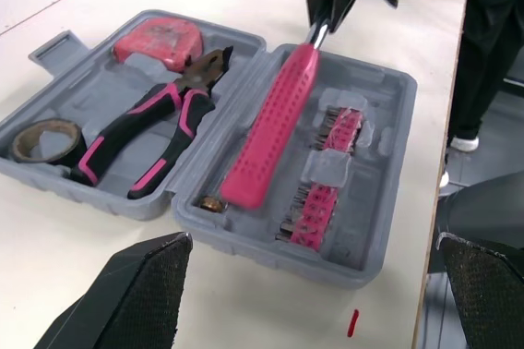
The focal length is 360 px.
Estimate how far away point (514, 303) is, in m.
0.072
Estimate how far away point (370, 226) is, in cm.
21.8
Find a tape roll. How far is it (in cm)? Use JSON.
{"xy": [44, 142], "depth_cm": 22.9}
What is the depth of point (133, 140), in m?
0.240
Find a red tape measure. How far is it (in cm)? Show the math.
Location: (160, 40)
Endpoints: (124, 35), (203, 49)
Span in pixels = sqrt((203 - 124)**2 + (49 - 35)**2) = 80 px
Real span ~ 6.4 cm
Depth = focal length * real span / span in pixels = 360 * 6.4 / 80 = 28.8 cm
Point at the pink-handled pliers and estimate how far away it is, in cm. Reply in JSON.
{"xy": [145, 118], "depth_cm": 24.6}
